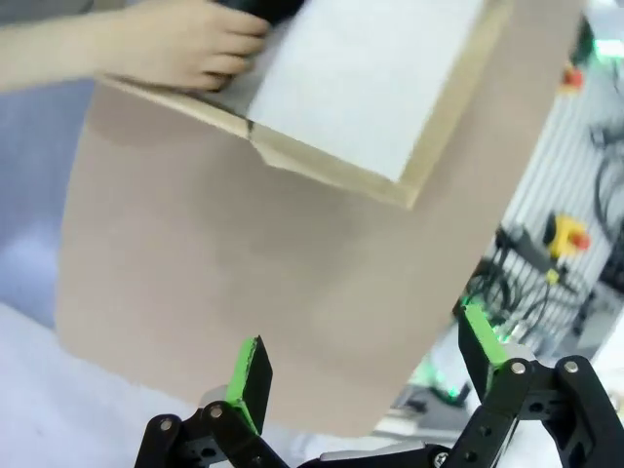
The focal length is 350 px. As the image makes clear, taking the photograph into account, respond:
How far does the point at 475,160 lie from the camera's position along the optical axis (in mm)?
442

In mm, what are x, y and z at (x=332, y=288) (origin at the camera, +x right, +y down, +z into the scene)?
(18, 52, 491)

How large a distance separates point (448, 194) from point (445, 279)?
128mm

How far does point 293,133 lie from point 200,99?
109mm

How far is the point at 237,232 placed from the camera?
446 millimetres

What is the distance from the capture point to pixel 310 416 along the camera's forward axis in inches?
22.67

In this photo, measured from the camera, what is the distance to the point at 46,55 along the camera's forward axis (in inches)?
7.58

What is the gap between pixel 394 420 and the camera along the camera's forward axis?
61.0 cm

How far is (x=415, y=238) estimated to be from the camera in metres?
0.475

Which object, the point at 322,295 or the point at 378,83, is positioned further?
the point at 322,295

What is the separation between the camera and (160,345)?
0.493 m

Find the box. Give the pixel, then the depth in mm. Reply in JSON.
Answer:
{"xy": [429, 166], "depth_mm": 415}

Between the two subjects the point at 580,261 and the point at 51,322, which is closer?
the point at 580,261

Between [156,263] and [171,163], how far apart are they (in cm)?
14.0

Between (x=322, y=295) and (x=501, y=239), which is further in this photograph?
(x=501, y=239)

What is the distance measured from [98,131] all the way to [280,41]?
0.853 feet

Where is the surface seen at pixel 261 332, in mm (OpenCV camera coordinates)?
(-86, 120, 504)

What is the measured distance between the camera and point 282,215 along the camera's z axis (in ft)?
1.462
